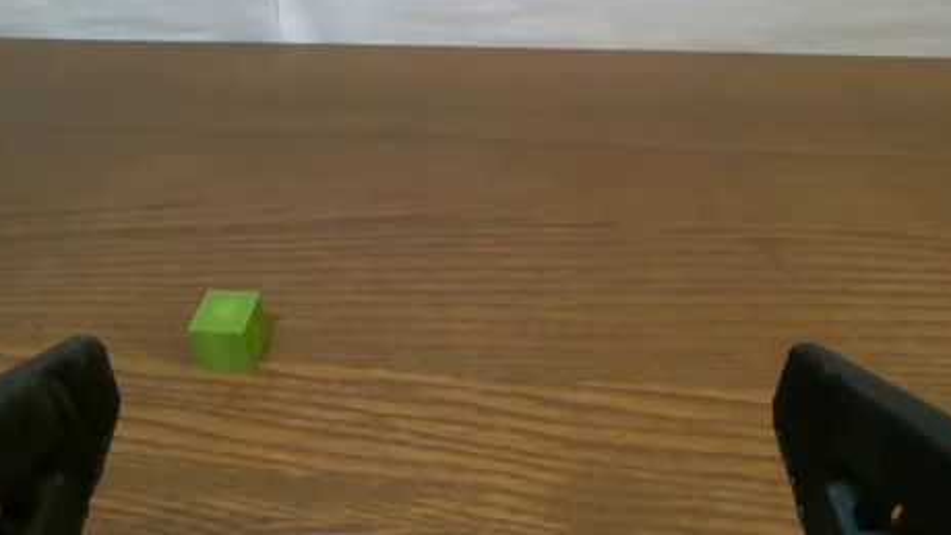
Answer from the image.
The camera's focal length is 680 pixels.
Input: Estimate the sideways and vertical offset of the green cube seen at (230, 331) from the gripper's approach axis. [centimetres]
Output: The sideways and vertical offset from the gripper's axis to the green cube seen at (230, 331) is 9.8 cm left and 13.5 cm down.
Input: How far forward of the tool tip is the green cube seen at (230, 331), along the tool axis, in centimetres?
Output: For the fingertips to be even with the green cube seen at (230, 331), the arm must advance 15.9 cm.
